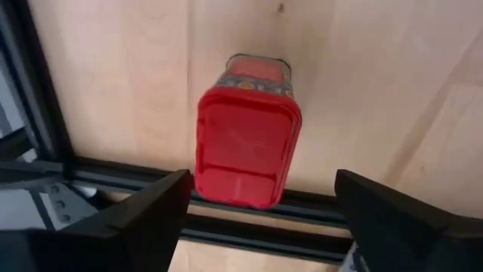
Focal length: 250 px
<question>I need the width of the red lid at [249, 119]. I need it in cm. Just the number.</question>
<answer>4.6</answer>
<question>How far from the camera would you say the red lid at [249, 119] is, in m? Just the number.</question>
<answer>0.108</answer>
